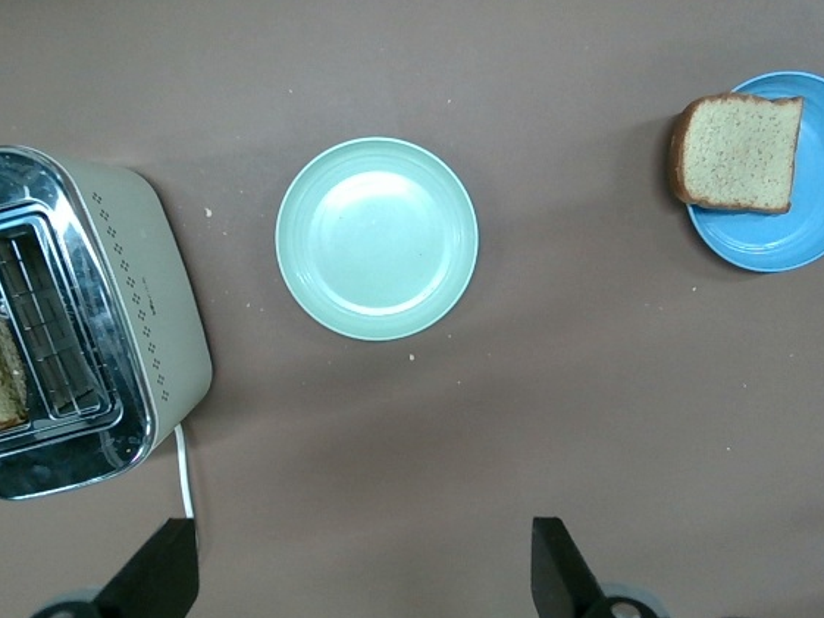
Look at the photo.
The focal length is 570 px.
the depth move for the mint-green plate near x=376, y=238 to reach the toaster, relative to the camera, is closer
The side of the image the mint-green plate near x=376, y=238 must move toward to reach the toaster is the left.
